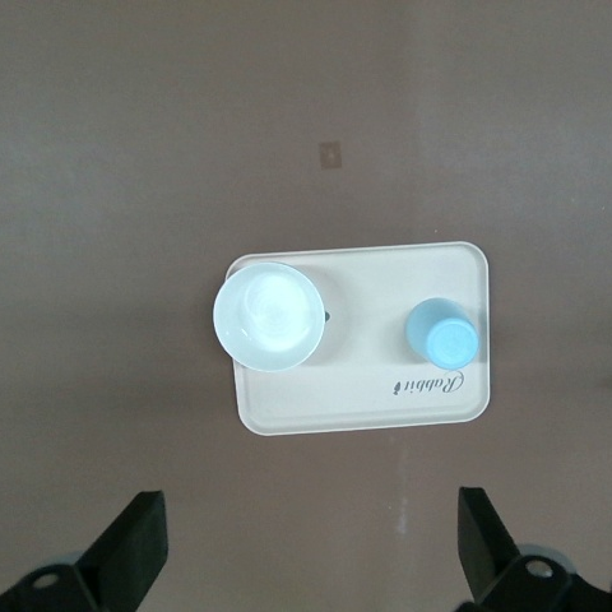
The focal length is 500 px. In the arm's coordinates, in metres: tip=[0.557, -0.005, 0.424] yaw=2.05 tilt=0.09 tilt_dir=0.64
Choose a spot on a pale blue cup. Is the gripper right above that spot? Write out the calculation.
Pale blue cup: pixel (439, 330)
Going straight down, the gripper lands at: (331, 301)
Offset right in the picture ≈ 0.111 m
Offset up in the picture ≈ -0.019 m
Picture right, in the arm's axes = (cos(yaw), sin(yaw)) = (cos(2.05), sin(2.05)) = (-0.461, 0.887)
Picture up, in the arm's axes = (-sin(yaw), cos(yaw)) = (-0.887, -0.461)
Move = offset right × picture right + offset up × picture up = 0.111 × (-0.461, 0.887) + (-0.019) × (-0.887, -0.461) = (-0.034, 0.107) m
Goal = tip + move = (0.557, -0.005) + (-0.034, 0.107) = (0.523, 0.102) m
Distance to move = √((-0.034)² + 0.107²) = 0.112 m
Lined up (within 0.02 m)? 0.112 ≥ 0.02, so no
